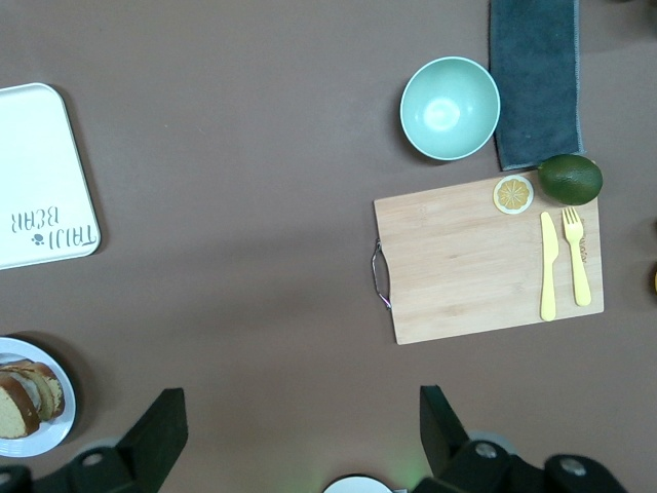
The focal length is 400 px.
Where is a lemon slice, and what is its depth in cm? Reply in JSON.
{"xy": [514, 190], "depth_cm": 58.6}
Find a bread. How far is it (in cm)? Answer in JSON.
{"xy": [18, 418], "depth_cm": 59.4}
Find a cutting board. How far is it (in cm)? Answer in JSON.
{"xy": [464, 261], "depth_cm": 61.1}
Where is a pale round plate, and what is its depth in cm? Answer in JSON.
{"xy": [31, 446], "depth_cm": 68.2}
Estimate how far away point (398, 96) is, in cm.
57.8
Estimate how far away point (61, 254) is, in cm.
63.6
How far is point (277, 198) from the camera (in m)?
0.611
